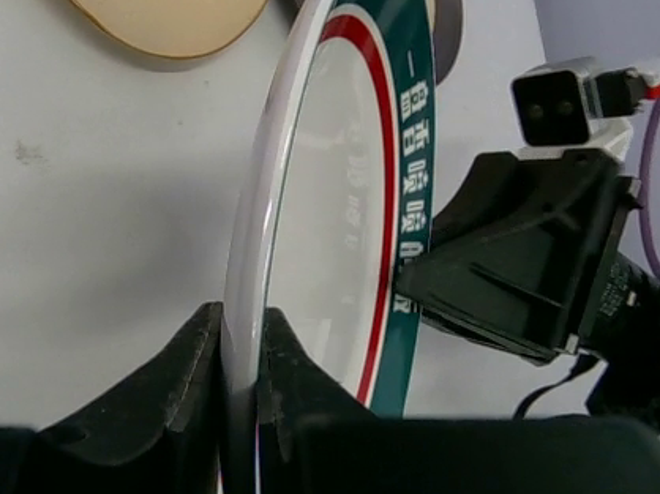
Query: From where the camera stands, is pixel (101,183) or pixel (654,14) closer?
(a) pixel (654,14)
(b) pixel (101,183)
Result: (b)
Query: what depth is pixel (581,269) at
(a) 11.4 inches
(b) 5.3 inches
Result: (a)
Query: Estimate how far from the lens pixel (59,370) is.
(a) 6.7 inches
(b) 13.5 inches
(c) 3.4 inches
(d) 27.1 inches
Result: (b)
Query: Estimate the distance that separates pixel (581,269) and pixel (101,183).
(a) 10.7 inches
(b) 5.3 inches
(c) 21.8 inches
Result: (a)
